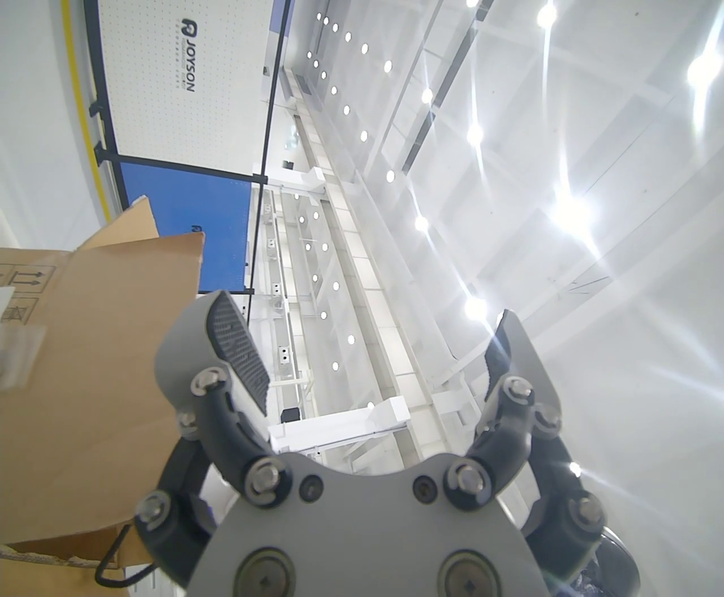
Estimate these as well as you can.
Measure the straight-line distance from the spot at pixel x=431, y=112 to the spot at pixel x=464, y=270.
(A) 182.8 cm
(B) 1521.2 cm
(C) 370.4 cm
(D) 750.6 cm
C
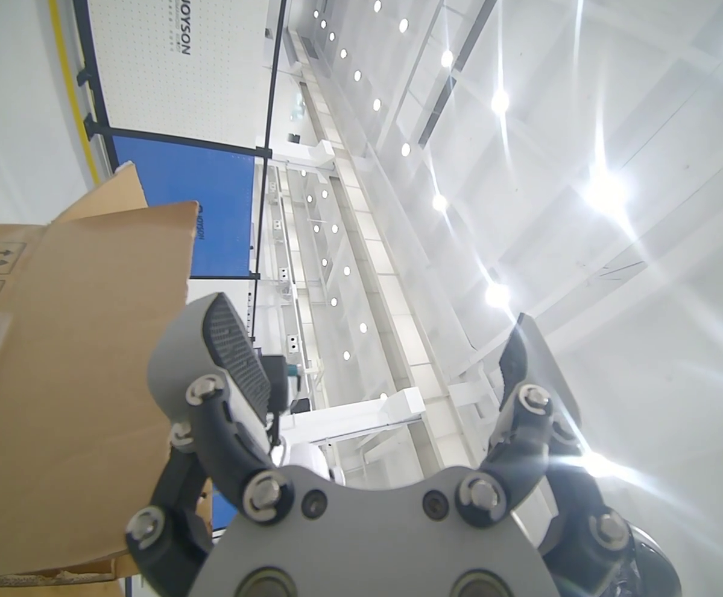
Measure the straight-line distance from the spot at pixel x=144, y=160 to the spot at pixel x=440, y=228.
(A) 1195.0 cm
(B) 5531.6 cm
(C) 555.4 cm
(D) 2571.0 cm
C
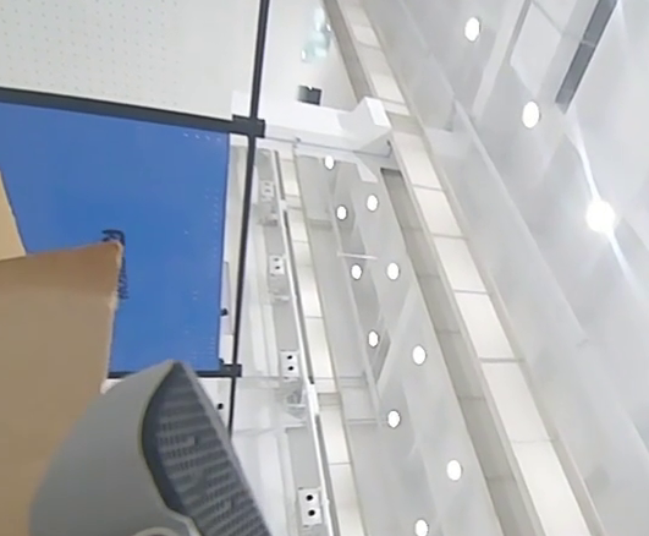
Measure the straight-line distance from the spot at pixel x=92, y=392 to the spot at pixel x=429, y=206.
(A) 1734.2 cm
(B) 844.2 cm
B
